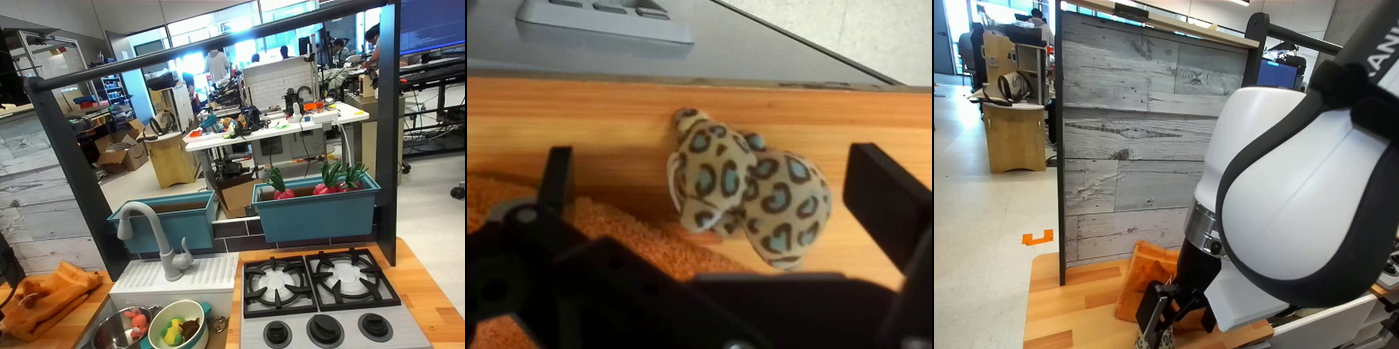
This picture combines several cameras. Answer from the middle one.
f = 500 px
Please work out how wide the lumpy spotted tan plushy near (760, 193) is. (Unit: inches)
1.7in or so.

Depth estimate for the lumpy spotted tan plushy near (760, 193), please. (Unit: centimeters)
18.7cm from the camera.

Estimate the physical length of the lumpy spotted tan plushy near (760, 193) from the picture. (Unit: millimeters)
Around 63mm long.

